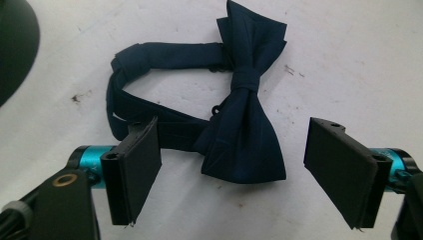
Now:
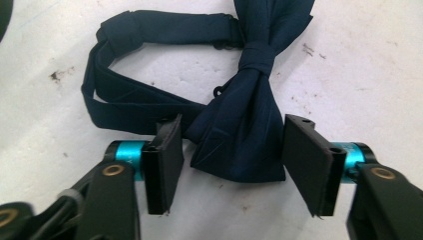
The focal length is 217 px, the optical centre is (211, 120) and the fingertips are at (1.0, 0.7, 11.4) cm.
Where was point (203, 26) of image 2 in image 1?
[199, 53]
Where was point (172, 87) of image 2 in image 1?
[175, 105]
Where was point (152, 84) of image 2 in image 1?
[158, 103]
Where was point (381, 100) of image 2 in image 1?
[353, 110]
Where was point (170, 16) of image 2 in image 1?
[172, 46]
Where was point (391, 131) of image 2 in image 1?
[362, 136]
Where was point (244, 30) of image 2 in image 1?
[232, 56]
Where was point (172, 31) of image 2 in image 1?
[174, 58]
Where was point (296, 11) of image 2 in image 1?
[272, 39]
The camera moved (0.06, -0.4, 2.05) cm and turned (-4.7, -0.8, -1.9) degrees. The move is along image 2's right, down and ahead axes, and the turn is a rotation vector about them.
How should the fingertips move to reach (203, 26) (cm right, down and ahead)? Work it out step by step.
Same point in image 1: (199, 53)
Lens distortion: small
Without the rotation = (199, 53) rotated by (4.7, 0.8, 1.9) degrees = (204, 33)
Parallax in y = 33 - 26 = 7 px, too small to triangulate
Depth by eye ≈ 12.5 cm
Right of the camera = (x - centre x) * depth / focal length = (203 - 211) * 12.5 / 217 = -0.5 cm
Down from the camera = (y - centre y) * depth / focal length = (26 - 120) * 12.5 / 217 = -5.4 cm
From the fingertips = (right, down, depth) - fingertips = (-0.5, -5.4, 12.5) - (1.0, 0.7, 11.4) = (-1.5, -6.1, 1.1) cm
Is that point where the fingertips would close? no
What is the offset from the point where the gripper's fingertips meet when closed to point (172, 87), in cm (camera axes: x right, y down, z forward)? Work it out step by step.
Same point in image 1: (175, 105)
Lens distortion: small
Without the rotation = (175, 105) rotated by (4.7, 0.8, 1.9) degrees = (179, 86)
Parallax in x = 179 - 172 = 7 px, too small to triangulate
Depth by eye ≈ 12.0 cm
Right of the camera = (x - centre x) * depth / focal length = (172 - 211) * 12.0 / 217 = -2.2 cm
Down from the camera = (y - centre y) * depth / focal length = (87 - 120) * 12.0 / 217 = -1.8 cm
From the fingertips = (right, down, depth) - fingertips = (-2.2, -1.8, 12.0) - (1.0, 0.7, 11.4) = (-3.2, -2.5, 0.6) cm
Is that point where the fingertips would close? no
